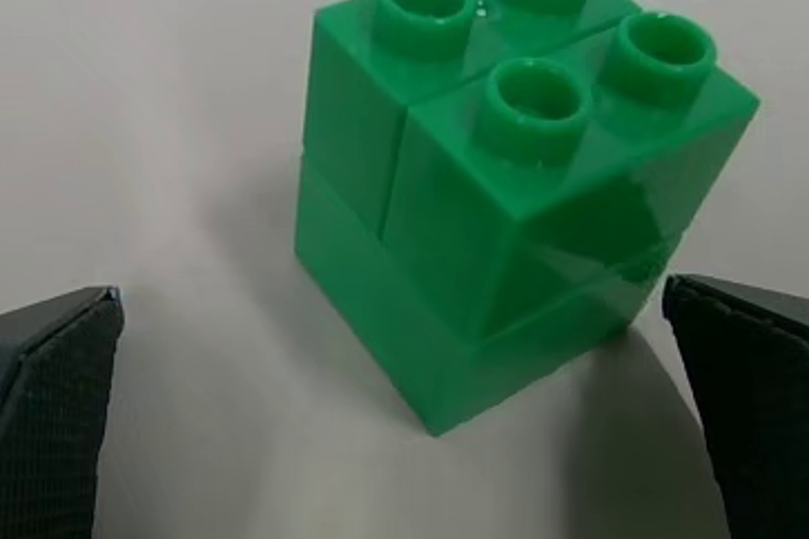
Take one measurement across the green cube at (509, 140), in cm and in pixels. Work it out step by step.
Actual size ≈ 4.9 cm
Opposite edges: (319, 284), (675, 16)
Size in pixels = sqrt((675 - 319)^2 + (284 - 16)^2) = 446 px
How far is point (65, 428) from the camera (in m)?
0.082
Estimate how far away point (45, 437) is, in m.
0.076
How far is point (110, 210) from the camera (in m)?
0.119
